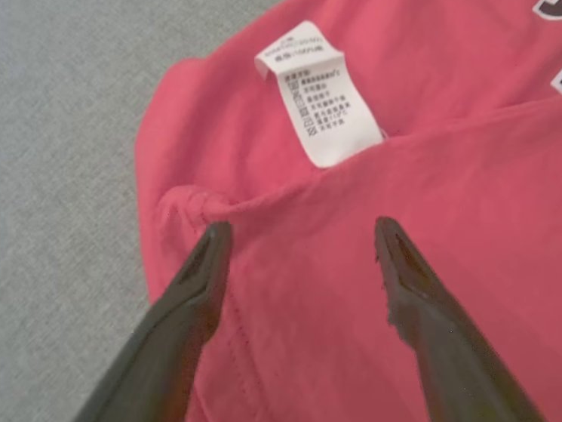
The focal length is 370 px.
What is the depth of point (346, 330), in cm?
11.3
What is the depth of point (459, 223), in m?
0.121
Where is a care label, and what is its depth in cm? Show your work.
Position in the image: (334, 124)
Endpoints: (285, 36), (354, 154)
Apparent size = sqrt((354 - 285)**2 + (154 - 36)**2) = 137 px
Physical size ~ 4.7 cm
Depth = focal length * physical size / apparent size = 370 * 4.7 / 137 = 12.7 cm
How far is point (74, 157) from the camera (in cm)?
15.2
